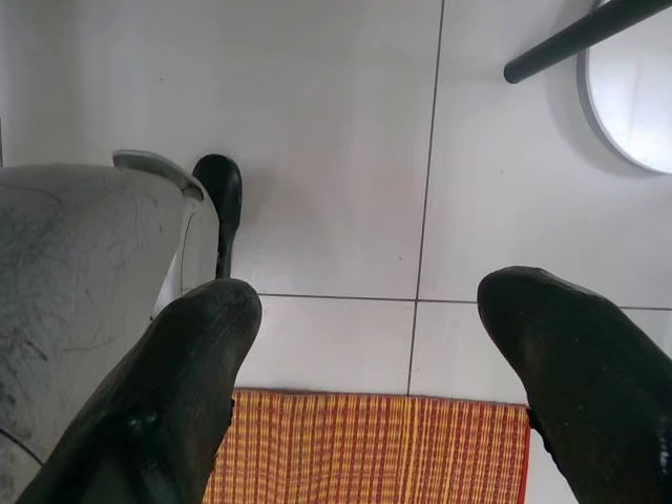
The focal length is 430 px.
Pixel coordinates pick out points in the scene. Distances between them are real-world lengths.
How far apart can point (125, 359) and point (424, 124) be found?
602mm

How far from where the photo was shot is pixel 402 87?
603mm

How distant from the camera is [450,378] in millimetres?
665

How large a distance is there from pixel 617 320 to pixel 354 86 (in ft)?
1.904

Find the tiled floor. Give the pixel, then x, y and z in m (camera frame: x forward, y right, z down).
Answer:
(336,158), at (0.610, 0.001, -0.126)

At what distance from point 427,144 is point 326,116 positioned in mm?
153

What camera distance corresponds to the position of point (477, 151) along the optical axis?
0.625 m

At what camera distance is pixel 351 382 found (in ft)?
2.156

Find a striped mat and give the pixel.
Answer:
[378,446]

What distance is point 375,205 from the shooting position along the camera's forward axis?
2.042ft

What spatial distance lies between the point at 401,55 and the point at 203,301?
1.953 ft

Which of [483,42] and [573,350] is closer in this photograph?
[573,350]

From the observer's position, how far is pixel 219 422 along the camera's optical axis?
3.12 inches

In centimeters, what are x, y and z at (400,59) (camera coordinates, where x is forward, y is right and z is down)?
(59.5, 9.1, -26.2)

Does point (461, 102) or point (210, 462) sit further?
point (461, 102)

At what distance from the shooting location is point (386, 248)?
2.079 feet

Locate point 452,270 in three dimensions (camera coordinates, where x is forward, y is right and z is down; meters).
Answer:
(0.652, 0.178, 0.037)

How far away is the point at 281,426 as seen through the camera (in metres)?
0.646

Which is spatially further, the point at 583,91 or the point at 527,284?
the point at 583,91
